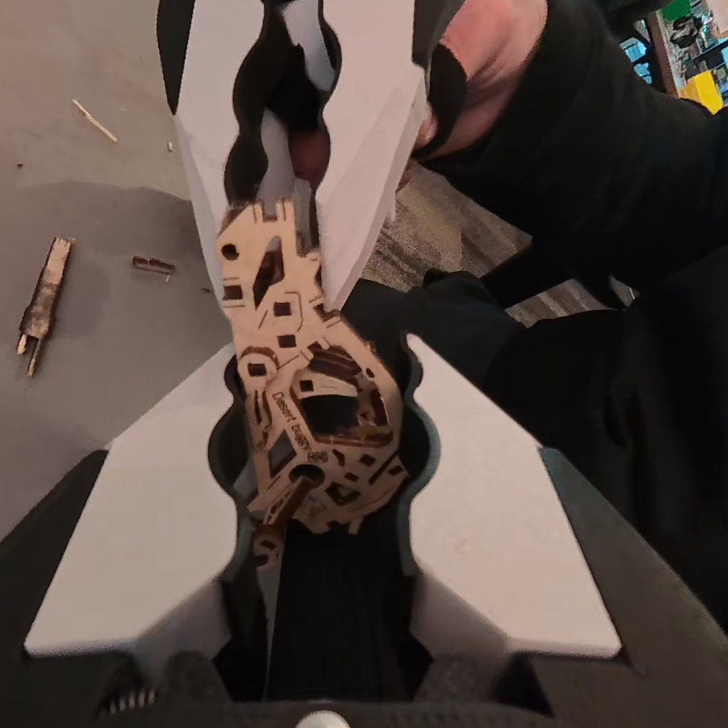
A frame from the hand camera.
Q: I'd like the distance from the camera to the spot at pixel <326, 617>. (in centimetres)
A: 24.1 centimetres
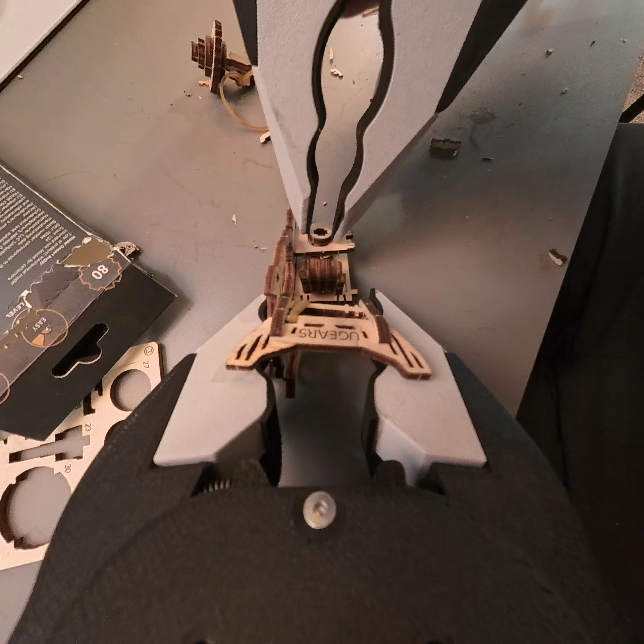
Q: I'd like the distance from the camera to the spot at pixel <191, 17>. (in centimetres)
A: 20.3 centimetres
